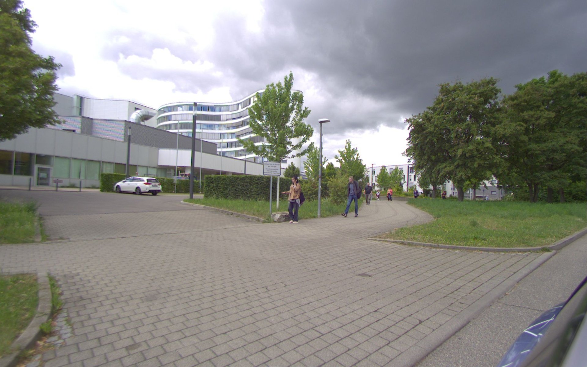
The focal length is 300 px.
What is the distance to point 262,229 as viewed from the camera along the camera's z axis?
9228mm

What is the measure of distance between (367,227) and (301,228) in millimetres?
2013

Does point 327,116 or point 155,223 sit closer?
point 155,223

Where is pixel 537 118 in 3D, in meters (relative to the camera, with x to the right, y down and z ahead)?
(19.25, -4.62, 23.59)

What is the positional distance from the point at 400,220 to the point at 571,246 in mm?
5014

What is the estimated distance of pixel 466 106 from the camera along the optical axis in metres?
26.1

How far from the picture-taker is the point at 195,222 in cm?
1046

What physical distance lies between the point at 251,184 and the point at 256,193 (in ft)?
2.32

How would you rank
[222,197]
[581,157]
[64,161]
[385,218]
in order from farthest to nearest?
[64,161], [581,157], [222,197], [385,218]

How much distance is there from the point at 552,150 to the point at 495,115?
4838 mm

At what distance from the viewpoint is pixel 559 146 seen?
882 inches

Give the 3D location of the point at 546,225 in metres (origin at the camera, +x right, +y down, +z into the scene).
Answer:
(8.37, 1.43, 9.89)

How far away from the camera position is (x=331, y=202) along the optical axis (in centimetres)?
1649

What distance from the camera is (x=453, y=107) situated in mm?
24054

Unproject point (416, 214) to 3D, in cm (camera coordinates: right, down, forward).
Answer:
(611, 160, 1463)

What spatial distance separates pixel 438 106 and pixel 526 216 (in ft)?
52.8

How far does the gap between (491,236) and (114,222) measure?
36.0 ft

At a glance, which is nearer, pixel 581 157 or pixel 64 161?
pixel 581 157

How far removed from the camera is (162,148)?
43773 millimetres

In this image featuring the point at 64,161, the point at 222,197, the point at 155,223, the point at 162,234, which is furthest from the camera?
the point at 64,161

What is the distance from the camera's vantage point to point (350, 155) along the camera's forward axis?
113 feet

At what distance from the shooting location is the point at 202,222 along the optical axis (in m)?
10.6

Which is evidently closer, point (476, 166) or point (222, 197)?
point (222, 197)
